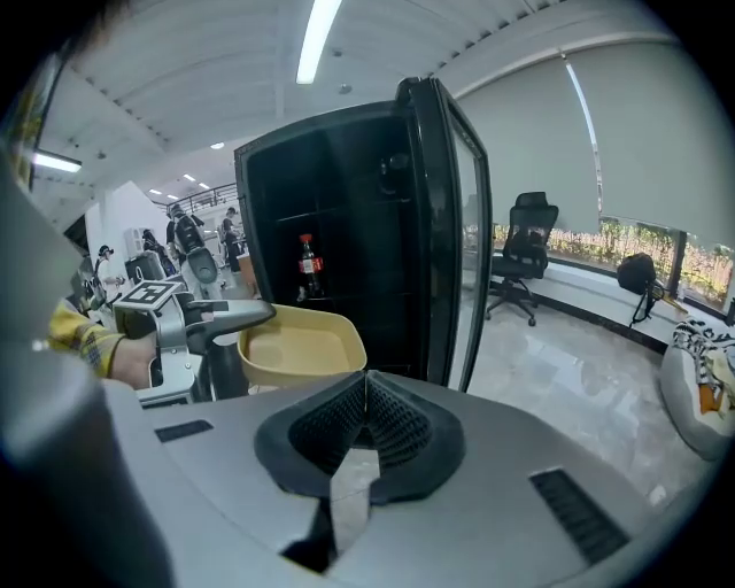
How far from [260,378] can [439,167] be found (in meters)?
0.320

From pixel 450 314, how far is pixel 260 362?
0.878ft

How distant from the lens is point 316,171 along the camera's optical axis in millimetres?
286

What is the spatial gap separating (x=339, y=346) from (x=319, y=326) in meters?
0.047

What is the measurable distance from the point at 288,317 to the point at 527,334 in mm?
1490

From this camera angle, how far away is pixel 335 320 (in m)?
0.287

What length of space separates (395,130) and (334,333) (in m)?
0.350

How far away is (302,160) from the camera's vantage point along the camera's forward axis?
0.268 metres

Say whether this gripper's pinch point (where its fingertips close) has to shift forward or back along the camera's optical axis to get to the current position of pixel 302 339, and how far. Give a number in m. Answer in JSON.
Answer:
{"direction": "forward", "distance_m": 0.138}

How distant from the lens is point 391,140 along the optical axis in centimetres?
23.2

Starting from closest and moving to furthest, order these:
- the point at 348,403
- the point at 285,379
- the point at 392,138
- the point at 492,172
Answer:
the point at 348,403, the point at 285,379, the point at 392,138, the point at 492,172

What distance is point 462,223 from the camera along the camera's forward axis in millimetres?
200

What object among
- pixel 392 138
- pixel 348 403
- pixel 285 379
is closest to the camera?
pixel 348 403

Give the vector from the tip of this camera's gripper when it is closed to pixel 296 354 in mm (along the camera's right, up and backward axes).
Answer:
(-90, -36, -114)

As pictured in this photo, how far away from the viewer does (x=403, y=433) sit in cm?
7.1

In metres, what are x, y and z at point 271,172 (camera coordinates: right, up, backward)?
(-0.189, 0.229, -0.278)

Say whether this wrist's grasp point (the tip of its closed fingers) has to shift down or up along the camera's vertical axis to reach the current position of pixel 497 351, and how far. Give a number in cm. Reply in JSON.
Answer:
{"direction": "down", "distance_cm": 34.1}

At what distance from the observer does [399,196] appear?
0.284 metres

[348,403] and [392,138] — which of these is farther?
[392,138]

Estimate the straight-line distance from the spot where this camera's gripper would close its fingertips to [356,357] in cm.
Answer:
16.1

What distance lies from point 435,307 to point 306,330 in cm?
20.3

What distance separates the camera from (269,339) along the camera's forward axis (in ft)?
0.683

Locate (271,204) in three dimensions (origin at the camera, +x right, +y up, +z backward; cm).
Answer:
(-19.3, 17.0, -30.3)

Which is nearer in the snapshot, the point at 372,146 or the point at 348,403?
the point at 348,403

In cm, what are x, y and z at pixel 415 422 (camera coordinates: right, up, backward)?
(2.1, -6.0, -6.5)

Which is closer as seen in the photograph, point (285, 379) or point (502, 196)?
point (285, 379)

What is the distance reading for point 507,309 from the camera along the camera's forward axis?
1312mm
